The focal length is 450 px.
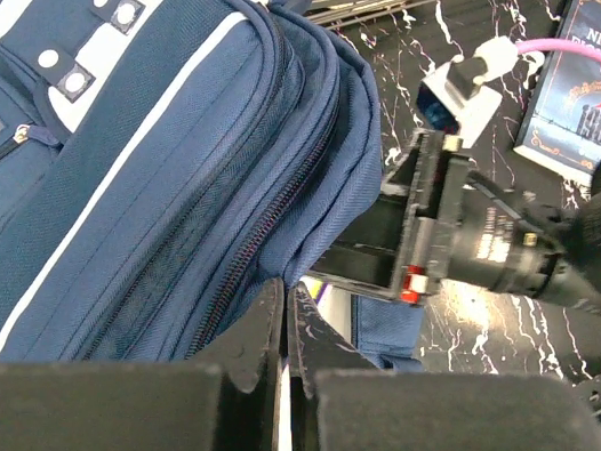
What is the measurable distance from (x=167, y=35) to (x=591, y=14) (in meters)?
0.520

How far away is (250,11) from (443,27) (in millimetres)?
387

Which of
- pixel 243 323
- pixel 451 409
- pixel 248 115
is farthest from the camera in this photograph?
pixel 248 115

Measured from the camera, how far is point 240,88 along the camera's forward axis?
173mm

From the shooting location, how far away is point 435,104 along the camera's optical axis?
287 mm

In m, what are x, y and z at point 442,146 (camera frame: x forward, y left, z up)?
(0.249, -0.079, 0.044)

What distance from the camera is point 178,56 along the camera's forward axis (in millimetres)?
186

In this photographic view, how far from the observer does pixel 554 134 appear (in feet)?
1.563

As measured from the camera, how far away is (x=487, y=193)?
0.248 metres

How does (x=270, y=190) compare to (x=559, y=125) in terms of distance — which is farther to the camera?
(x=559, y=125)

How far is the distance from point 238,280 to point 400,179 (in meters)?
0.126

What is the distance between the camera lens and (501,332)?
45.6cm

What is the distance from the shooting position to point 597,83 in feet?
1.610

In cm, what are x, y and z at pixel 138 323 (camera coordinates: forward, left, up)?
(17.3, 6.4, -3.9)

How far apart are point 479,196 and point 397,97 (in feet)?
0.845

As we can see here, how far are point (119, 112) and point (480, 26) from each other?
453mm

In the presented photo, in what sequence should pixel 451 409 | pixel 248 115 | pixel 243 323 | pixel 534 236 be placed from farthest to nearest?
1. pixel 534 236
2. pixel 248 115
3. pixel 243 323
4. pixel 451 409

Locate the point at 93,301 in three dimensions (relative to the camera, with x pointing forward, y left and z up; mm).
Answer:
(169, 80, -29)

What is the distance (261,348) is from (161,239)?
0.097 meters

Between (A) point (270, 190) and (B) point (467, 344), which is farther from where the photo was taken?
(B) point (467, 344)

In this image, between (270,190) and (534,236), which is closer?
(270,190)

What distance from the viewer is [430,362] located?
441mm

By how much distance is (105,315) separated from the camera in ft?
0.551
